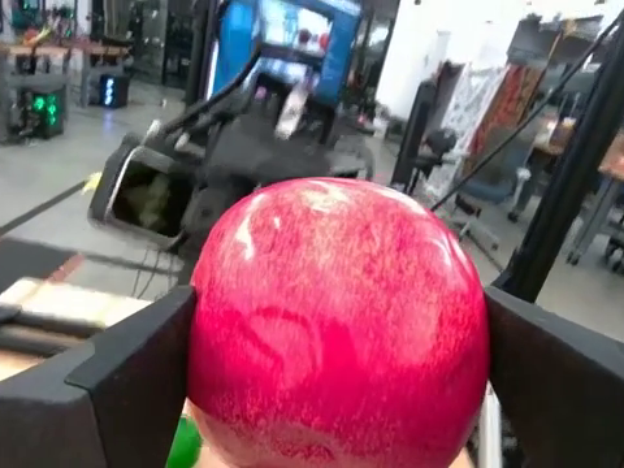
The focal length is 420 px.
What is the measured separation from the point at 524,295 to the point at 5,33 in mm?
5058

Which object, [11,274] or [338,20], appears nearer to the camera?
[338,20]

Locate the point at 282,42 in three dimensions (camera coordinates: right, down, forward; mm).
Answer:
(-89, -575, 1261)

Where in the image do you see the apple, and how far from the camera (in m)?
(339,323), 0.082 m

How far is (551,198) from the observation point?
0.508m

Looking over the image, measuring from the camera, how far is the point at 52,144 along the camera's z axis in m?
4.053

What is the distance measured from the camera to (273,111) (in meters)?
0.245

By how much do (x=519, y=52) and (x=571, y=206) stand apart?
15.667 ft

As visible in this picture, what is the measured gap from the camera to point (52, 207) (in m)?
2.883

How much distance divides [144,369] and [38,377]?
0.019 m

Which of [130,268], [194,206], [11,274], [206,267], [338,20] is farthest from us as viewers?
[130,268]

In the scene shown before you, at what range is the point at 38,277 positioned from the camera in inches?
83.94

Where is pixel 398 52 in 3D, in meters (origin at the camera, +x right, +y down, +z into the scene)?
(0.965, -2.036, 4.766)

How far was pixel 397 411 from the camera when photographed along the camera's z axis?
0.265 feet

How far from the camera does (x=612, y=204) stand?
4080mm

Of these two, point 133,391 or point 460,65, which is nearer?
point 133,391

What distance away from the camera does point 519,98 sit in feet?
14.450

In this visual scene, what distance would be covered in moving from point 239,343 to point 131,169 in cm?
17.6
